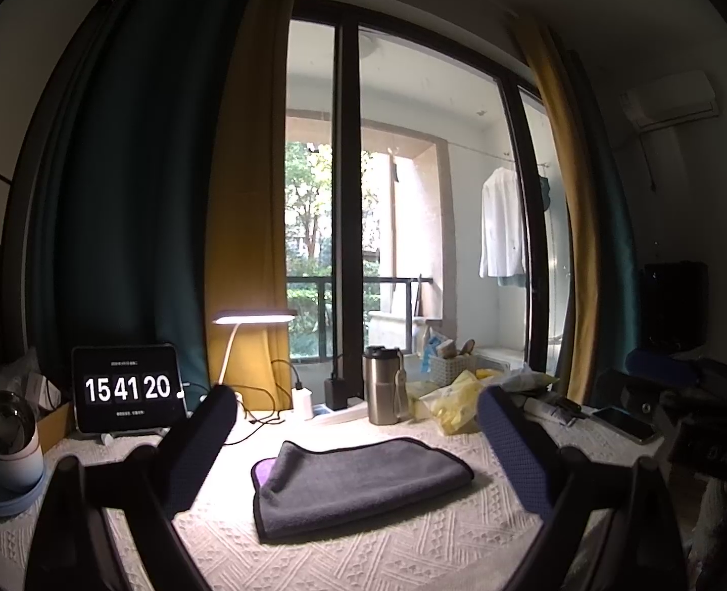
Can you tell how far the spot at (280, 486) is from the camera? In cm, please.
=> 35.9 centimetres
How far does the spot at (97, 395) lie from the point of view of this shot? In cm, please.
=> 41.3 centimetres
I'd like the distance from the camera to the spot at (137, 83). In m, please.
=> 0.454 metres
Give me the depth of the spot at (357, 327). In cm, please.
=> 84.3 centimetres
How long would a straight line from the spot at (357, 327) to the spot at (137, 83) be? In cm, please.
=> 88.2 centimetres
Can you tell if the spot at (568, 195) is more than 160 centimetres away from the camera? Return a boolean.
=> False
